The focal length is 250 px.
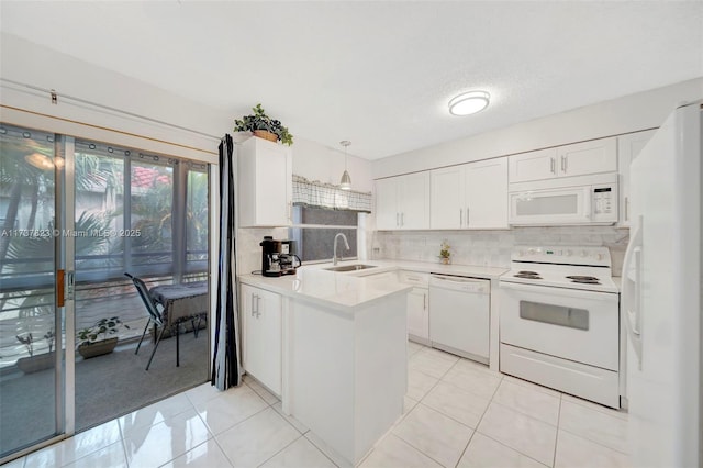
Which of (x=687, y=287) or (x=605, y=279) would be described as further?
(x=605, y=279)

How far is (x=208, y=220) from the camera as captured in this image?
2.37 m

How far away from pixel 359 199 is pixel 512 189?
1923mm

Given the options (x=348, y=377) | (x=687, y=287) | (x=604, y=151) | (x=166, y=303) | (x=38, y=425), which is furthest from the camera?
(x=166, y=303)

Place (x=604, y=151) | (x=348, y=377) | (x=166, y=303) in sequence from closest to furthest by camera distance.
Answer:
(x=348, y=377)
(x=604, y=151)
(x=166, y=303)

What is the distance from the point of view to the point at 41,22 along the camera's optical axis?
1.36 metres

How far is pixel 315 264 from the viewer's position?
3320mm

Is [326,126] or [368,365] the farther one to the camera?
[326,126]

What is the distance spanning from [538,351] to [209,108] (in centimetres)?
365

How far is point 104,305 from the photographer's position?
8.46 ft

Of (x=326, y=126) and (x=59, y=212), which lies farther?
(x=326, y=126)

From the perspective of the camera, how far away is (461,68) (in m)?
1.75

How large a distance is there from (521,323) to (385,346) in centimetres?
155

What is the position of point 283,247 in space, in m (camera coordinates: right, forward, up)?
(-0.70, 2.59, -0.14)

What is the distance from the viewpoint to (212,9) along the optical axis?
128 cm

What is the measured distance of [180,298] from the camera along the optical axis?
2723mm

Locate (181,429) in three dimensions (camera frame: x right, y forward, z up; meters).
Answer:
(-1.17, 1.71, -1.34)

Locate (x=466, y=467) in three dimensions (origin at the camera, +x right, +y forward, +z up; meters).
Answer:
(0.66, 1.42, -1.33)

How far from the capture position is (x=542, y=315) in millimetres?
2201

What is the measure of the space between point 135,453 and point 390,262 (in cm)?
299

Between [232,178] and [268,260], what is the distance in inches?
32.4

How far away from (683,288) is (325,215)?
121 inches

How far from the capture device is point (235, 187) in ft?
7.93
